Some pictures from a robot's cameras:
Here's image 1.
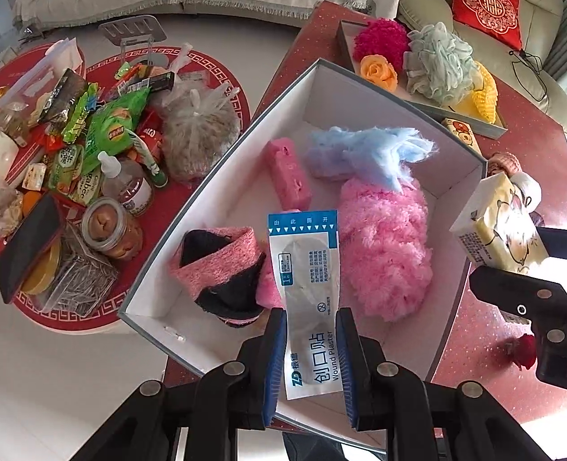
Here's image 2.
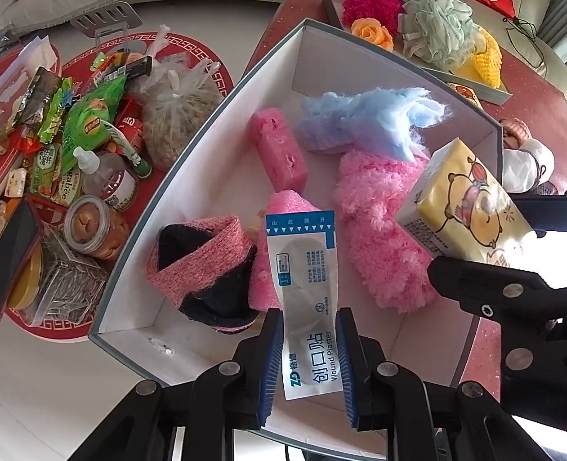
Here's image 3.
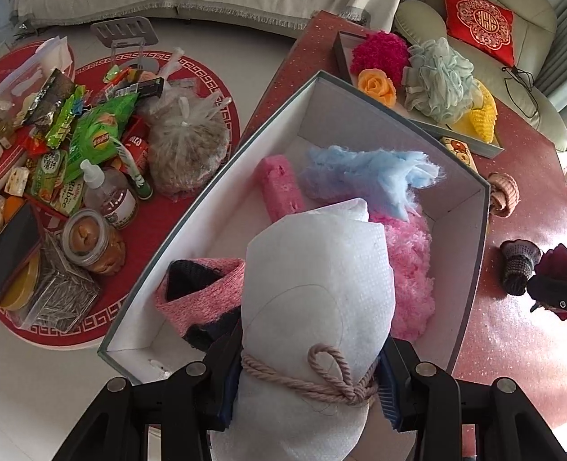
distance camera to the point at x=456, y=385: 0.059 m
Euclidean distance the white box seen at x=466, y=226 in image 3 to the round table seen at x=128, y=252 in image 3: 0.492 m
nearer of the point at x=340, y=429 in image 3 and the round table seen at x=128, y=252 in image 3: the point at x=340, y=429 in image 3
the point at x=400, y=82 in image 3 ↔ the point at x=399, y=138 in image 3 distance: 0.184 m
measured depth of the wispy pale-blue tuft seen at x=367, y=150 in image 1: 0.202 m
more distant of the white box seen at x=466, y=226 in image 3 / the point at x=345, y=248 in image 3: the white box seen at x=466, y=226 in image 3
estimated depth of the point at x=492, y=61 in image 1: 0.693 m
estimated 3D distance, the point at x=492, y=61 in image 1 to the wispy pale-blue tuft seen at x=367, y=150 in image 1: 1.062 m
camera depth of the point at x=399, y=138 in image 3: 0.246 m
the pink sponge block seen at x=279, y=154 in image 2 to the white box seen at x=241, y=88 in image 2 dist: 0.061 m
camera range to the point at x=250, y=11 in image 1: 0.976 m
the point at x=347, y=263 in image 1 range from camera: 0.247 m
